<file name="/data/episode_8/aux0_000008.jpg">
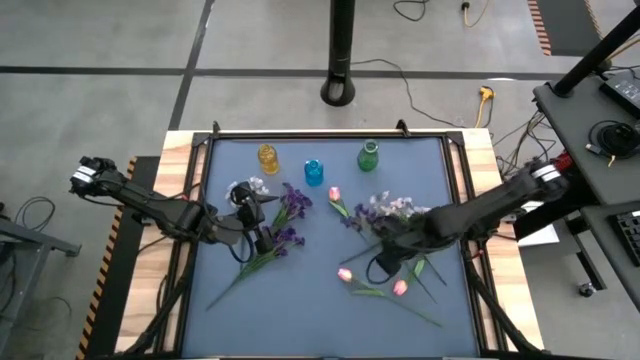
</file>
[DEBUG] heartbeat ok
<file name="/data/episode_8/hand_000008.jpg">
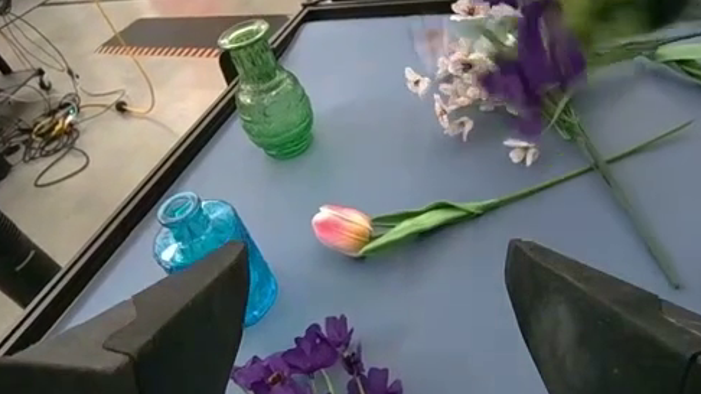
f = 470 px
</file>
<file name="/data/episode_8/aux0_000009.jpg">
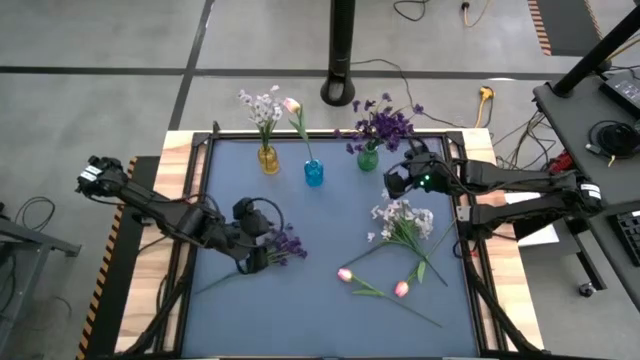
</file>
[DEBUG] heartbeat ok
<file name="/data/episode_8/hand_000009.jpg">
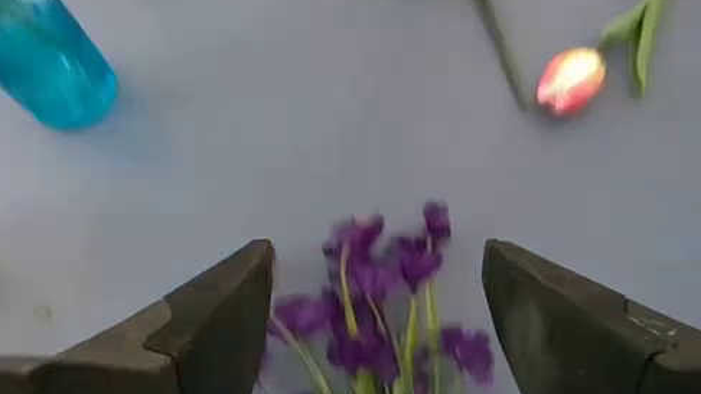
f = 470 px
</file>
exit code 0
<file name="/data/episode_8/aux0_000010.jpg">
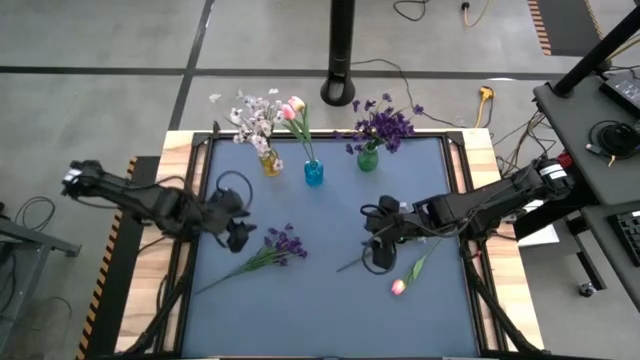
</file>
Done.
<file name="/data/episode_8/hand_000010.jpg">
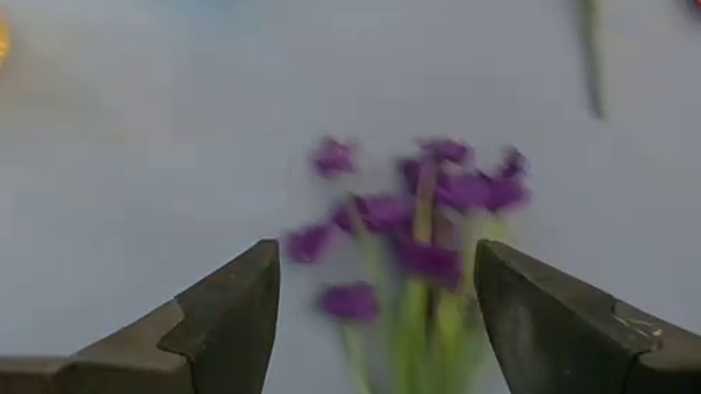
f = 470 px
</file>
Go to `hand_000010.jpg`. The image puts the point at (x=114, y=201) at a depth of 241 mm.
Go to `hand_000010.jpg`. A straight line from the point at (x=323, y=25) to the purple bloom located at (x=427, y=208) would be 143 mm long.
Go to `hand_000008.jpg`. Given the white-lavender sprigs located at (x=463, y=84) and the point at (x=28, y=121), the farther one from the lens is the point at (x=28, y=121).
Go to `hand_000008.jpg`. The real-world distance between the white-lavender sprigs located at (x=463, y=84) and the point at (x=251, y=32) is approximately 201 mm.
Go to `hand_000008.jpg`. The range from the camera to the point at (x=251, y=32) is 419 mm.
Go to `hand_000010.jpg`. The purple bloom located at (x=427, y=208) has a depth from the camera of 262 mm.
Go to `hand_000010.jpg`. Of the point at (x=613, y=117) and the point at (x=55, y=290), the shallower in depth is the point at (x=55, y=290).
